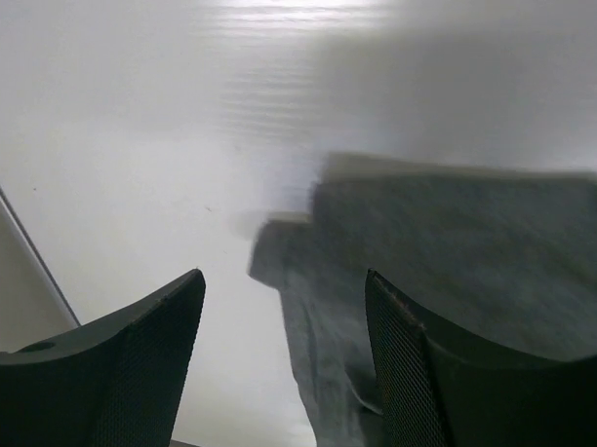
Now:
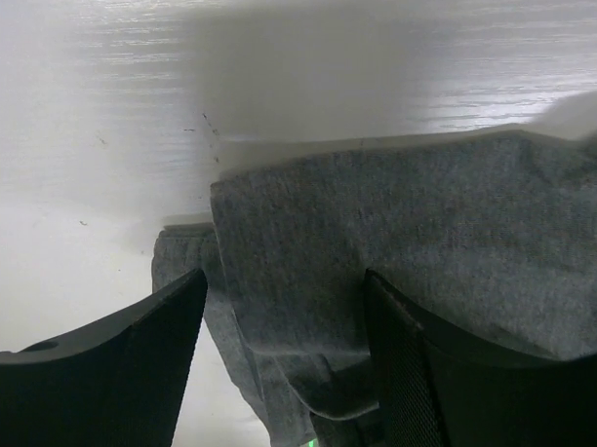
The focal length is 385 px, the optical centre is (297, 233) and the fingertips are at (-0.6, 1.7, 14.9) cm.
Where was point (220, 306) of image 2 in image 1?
[296, 296]
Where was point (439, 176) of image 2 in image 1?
[511, 208]
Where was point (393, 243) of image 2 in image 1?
[465, 262]
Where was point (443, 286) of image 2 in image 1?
[509, 311]
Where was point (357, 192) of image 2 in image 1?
[435, 211]
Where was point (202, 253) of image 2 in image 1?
[292, 246]
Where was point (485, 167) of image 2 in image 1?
[555, 206]
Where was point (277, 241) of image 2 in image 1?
[360, 240]
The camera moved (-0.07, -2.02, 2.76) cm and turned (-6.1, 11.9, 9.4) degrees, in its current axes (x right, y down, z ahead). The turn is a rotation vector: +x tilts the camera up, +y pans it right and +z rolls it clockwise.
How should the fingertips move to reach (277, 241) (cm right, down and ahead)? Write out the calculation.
Match in image 1: (360, 240)
Lens distortion: small
Without the rotation = (360, 240) rotated by (6.1, -11.9, -9.4) degrees = (277, 195)
Parallax in y = 195 - 241 = -46 px
Pixels from centre = 195 - 233 = -38 px
Depth = (focal length * move down - pixels from centre * move ahead) / parallax = (385 * (-2.02) - (-38) * 2.76) / (-46) = (-777.7 - (-104.88)) / (-46) = -672.82 / (-46) = 14.6 cm
Right of the camera = (x - centre x) * depth / focal length = (277 - 297) * 14.6 / 385 = -0.8 cm
Down from the camera = (y - centre y) * depth / focal length = (241 - 233) * 14.6 / 385 = 0.3 cm
Offset = (right, down, depth) - fingertips = (-0.8, 0.3, 14.6) - (-0.6, 1.7, 14.9) = (-0.2, -1.4, -0.3) cm
Between the fingers? maybe
